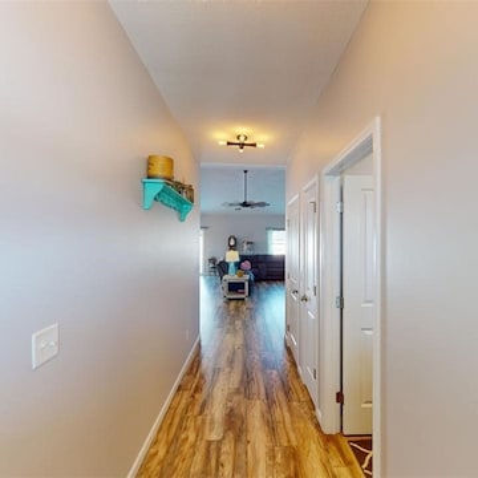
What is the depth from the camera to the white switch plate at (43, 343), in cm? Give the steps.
Edges: (58, 323), (32, 368)
Actual size across the view ≈ 17.8 cm
Apparent size = sqrt((58 - 32)^2 + (368 - 323)^2) = 52 px
Focal length ≈ 330 px
Depth = focal length * actual size / apparent size = 330 * 17.8 / 52 = 113.0 cm
